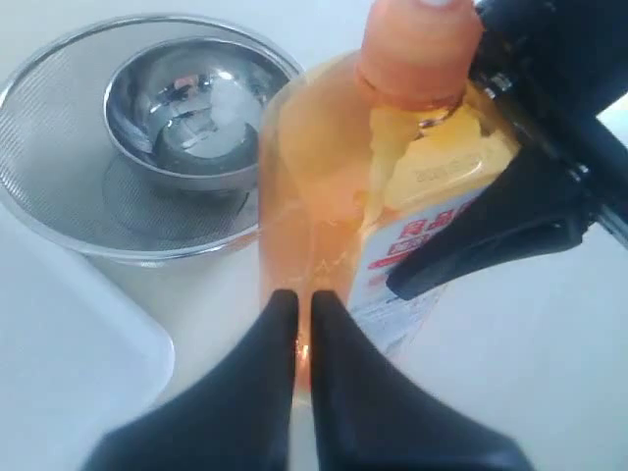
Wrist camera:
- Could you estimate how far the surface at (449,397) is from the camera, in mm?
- 316 mm
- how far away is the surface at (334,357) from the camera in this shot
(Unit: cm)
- 8.0 cm
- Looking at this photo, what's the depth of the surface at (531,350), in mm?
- 340 mm
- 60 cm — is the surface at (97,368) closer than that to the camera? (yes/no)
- yes
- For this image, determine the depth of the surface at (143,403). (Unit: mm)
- 293 mm
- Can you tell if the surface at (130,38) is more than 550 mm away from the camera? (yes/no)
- no
